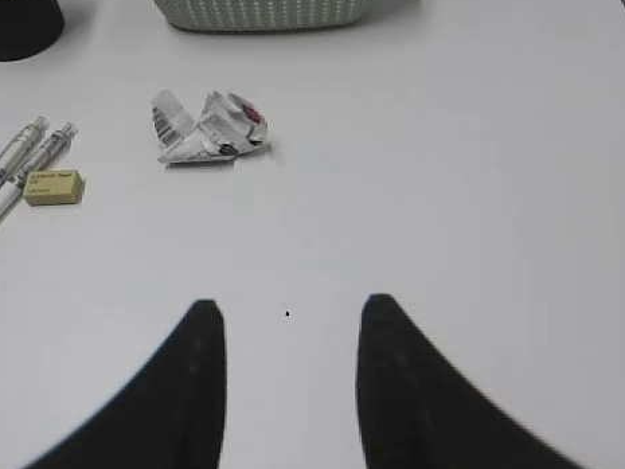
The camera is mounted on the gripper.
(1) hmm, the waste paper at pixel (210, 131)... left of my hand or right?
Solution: left
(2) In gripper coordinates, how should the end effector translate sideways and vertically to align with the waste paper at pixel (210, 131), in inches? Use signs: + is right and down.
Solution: (-1.9, 2.3)
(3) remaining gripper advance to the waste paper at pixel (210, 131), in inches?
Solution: 12.6
